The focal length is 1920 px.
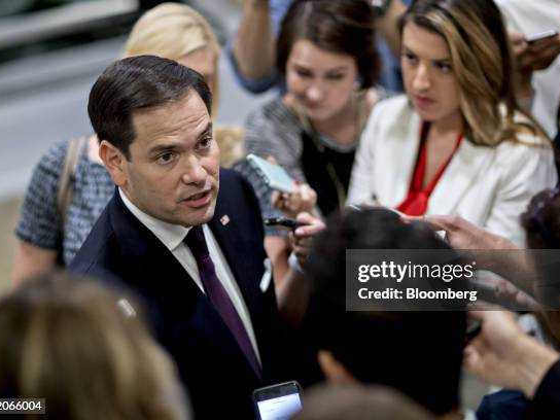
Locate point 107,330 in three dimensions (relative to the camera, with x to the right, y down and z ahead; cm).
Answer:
(-25, 17, 275)

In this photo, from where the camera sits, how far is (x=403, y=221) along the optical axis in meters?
3.67

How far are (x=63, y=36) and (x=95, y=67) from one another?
283mm

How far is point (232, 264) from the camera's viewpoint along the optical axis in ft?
15.3

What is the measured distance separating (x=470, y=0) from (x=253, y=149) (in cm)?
116

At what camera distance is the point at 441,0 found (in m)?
5.62

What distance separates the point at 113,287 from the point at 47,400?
4.21ft

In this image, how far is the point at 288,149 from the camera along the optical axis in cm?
652

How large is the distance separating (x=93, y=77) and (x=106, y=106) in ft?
27.0

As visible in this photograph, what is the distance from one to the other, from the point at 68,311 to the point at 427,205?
3.09 m

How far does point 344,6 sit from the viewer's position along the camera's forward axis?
255 inches

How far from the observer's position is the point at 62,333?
8.92 feet

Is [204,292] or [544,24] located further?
[544,24]

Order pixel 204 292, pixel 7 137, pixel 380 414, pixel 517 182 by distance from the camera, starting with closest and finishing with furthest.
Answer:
pixel 380 414, pixel 204 292, pixel 517 182, pixel 7 137

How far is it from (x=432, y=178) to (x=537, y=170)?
42cm

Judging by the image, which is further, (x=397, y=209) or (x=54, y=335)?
(x=397, y=209)

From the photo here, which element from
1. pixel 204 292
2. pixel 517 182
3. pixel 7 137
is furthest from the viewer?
pixel 7 137

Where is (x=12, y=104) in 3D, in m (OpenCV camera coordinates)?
(-1.71, -0.68, 12.34)

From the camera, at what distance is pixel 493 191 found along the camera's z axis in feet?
18.4

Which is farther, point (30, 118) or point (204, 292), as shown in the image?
point (30, 118)

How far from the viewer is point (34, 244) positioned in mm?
5578

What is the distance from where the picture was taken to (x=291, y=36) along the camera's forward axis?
655 centimetres

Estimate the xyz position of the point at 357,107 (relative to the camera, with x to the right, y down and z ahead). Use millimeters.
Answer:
(273, -360, 6764)
